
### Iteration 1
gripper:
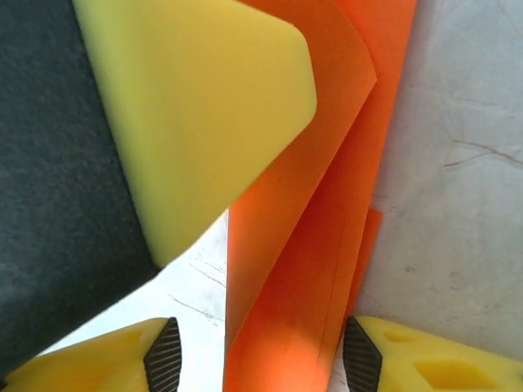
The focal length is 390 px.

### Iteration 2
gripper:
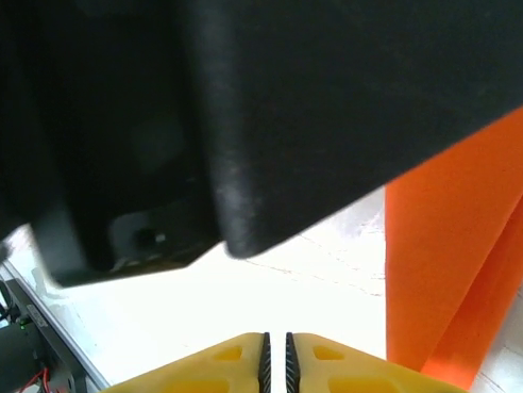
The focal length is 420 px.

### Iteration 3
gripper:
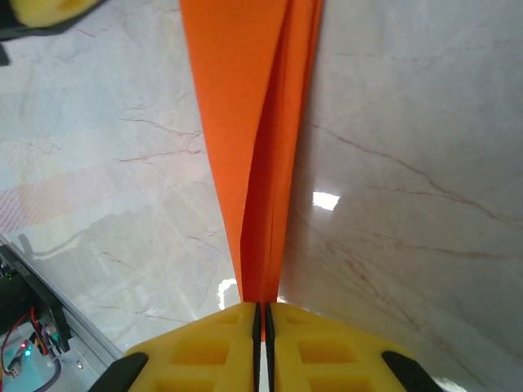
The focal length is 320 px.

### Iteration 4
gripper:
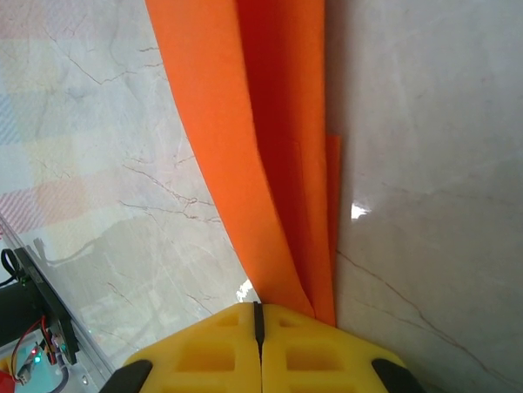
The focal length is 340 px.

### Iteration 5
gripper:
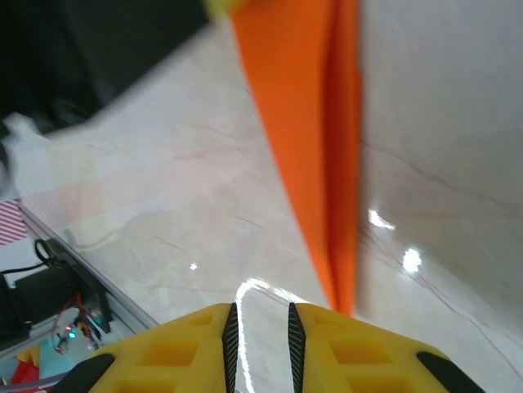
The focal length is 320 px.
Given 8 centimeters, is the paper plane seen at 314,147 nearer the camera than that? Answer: nope
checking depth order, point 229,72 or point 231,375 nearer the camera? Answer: Point 231,375, it seems.
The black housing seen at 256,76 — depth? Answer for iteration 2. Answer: 3.6 centimeters or so.
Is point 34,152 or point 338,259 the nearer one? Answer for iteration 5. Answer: point 338,259
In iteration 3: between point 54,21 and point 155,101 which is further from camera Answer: It would be point 155,101.
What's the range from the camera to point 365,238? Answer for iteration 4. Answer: Looks like 6.5 centimeters.
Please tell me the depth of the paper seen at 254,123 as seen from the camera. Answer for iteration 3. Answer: Looks like 7.9 centimeters.
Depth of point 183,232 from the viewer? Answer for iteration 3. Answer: I'd say 12.8 centimeters.
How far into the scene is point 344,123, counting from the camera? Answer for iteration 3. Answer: 7.0 centimeters, roughly.
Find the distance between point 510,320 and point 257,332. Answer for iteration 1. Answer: Straight line: 6.7 centimeters.
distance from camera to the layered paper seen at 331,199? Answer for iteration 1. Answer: Roughly 9.3 centimeters.
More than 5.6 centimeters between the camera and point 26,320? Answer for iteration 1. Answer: nope
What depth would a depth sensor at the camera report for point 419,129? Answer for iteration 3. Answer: 6.1 centimeters or so.
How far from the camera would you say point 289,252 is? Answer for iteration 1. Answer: Maybe 10.4 centimeters.
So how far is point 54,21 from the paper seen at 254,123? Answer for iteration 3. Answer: About 5.4 centimeters apart.
